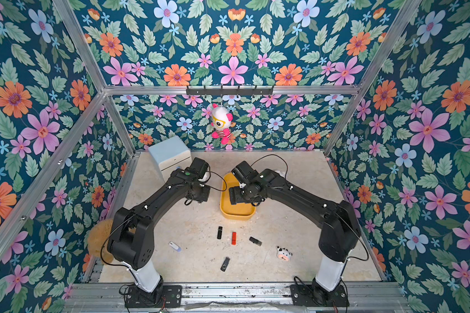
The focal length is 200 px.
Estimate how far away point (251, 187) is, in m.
0.63
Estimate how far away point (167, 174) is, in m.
1.03
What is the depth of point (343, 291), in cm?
75.6
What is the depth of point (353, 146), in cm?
103.3
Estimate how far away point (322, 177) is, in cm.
111.8
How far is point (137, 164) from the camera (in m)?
1.18
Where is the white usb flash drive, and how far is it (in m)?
(173, 244), 0.872 m
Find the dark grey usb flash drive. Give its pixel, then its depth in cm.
(253, 240), 88.6 cm
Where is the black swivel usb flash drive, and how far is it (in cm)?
(224, 266), 81.3 cm
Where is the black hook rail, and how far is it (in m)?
(204, 91), 0.936 m
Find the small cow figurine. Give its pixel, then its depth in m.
(284, 254), 0.826 m
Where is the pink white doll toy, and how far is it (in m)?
(222, 120), 0.991 m
